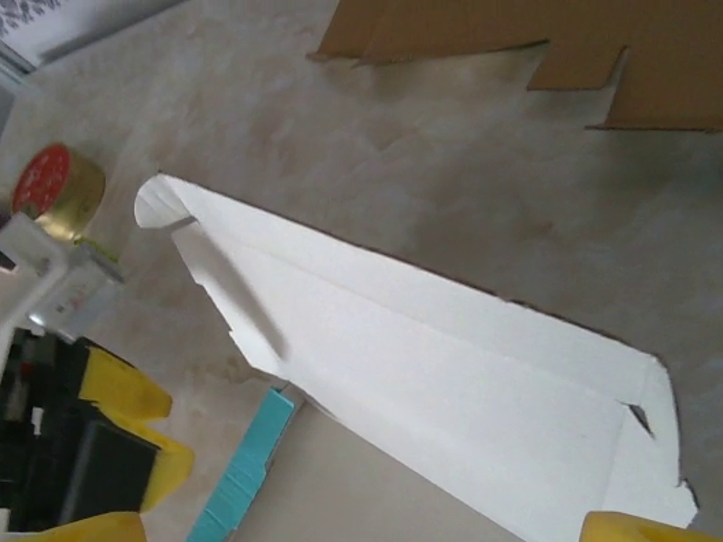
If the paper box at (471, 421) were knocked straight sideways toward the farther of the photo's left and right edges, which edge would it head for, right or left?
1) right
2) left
2
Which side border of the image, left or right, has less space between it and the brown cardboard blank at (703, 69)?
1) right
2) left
1
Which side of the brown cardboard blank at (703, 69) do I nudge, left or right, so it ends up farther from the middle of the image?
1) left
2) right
1
